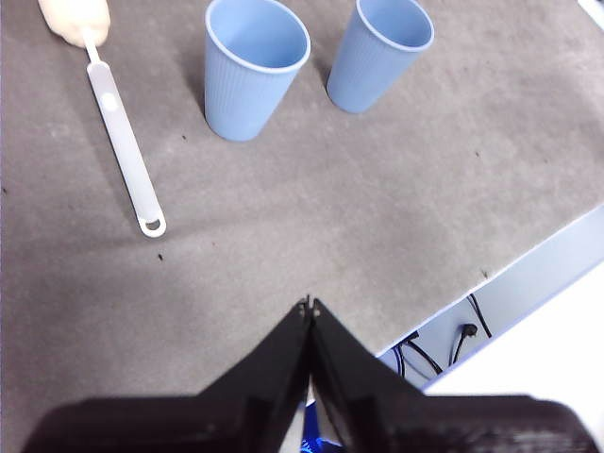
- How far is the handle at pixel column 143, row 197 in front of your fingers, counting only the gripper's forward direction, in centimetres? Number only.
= 21.2
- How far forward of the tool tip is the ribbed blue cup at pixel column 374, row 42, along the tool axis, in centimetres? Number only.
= 30.1
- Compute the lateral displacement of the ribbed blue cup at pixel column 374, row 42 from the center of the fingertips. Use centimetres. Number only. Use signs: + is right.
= 5.8
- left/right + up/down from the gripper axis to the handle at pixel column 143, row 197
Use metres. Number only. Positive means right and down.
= (-0.131, 0.026)
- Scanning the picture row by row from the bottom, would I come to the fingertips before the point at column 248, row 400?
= no
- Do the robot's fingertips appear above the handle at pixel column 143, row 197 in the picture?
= no
